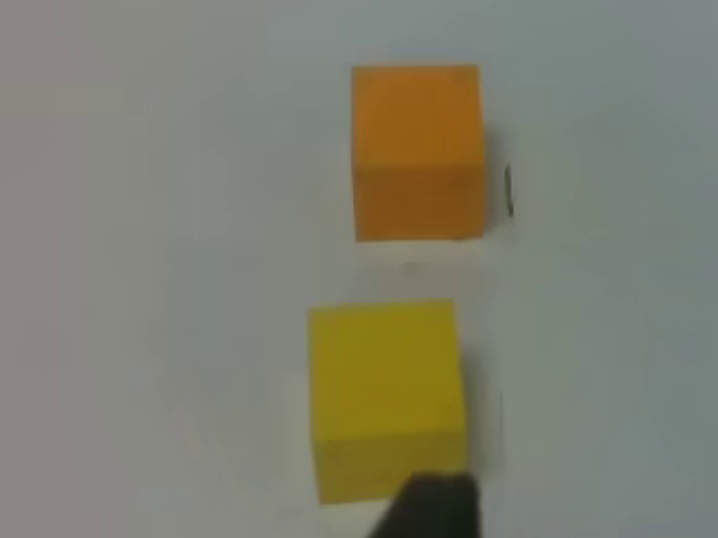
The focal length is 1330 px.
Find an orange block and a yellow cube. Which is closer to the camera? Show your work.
Orange block: pixel (416, 125), depth ≈ 39.9 cm
Yellow cube: pixel (387, 392), depth ≈ 34.8 cm
Comparison: 34.8 < 39.9
Closer to the camera: yellow cube
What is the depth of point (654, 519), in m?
0.368
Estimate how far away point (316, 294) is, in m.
0.406
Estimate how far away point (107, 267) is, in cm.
40.5
